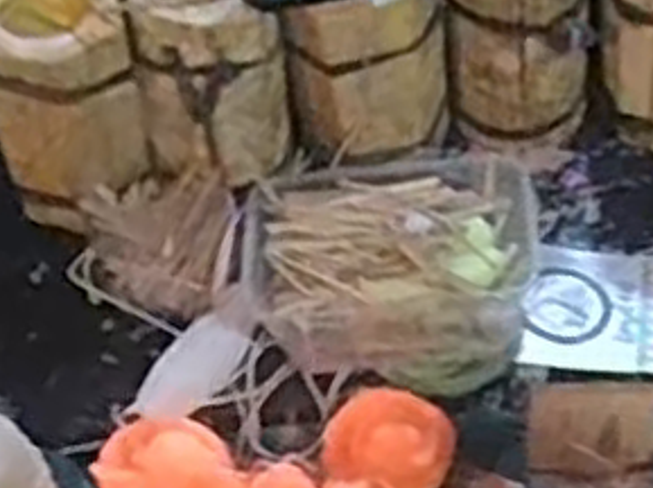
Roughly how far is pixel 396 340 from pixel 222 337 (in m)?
0.10

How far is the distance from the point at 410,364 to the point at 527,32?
0.712ft

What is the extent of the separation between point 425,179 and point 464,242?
2.20 inches

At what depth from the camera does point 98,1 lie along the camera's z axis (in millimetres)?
849

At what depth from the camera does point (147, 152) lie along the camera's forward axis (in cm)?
87.9

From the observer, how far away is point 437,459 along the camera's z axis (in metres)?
0.76

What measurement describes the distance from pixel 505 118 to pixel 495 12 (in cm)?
9.2

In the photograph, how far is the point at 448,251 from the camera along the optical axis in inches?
31.05

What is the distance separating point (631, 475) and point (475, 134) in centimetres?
26.2

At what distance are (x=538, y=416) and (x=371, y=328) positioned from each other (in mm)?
118

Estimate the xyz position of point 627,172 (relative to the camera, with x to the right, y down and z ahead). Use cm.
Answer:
(20.0, -4.8, 91.4)

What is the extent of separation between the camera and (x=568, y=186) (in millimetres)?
910

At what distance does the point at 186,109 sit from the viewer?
2.749 ft

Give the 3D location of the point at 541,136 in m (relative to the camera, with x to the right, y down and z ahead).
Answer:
(0.144, -0.072, 0.928)

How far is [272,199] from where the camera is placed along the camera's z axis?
830 millimetres

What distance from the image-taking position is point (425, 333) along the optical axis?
78.1cm

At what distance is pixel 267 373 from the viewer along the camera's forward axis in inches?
32.32

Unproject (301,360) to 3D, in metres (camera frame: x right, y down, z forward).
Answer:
(-0.014, 0.068, 0.815)
